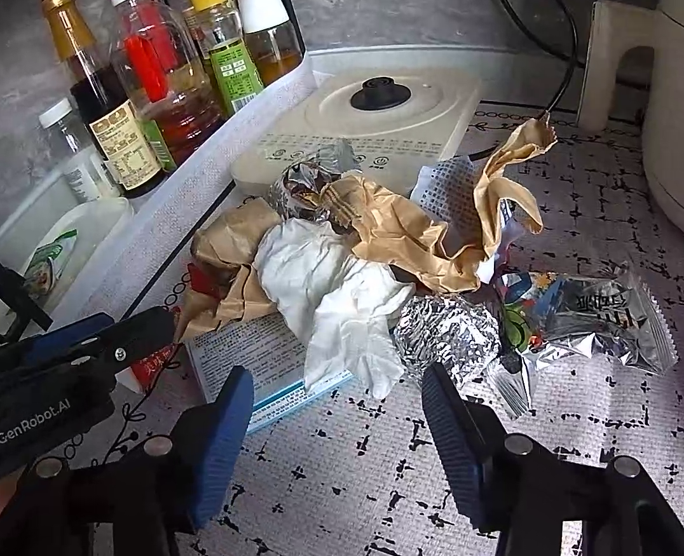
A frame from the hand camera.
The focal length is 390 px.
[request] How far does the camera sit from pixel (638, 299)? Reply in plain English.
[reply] The camera is separated from pixel (638, 299) by 14.5 cm.
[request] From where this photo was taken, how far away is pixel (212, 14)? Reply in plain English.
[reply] Pixel (212, 14) has a depth from the camera of 30.3 cm.
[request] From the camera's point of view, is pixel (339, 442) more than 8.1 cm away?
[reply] Yes.
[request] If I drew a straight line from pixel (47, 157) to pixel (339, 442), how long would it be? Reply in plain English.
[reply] Measured point to point, pixel (47, 157) and pixel (339, 442) are 45.1 cm apart.
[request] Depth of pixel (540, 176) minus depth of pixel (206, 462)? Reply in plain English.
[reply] The extra depth of pixel (540, 176) over pixel (206, 462) is 18.8 cm.
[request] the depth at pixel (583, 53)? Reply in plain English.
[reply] The range from the camera to pixel (583, 53) is 28.4 cm.
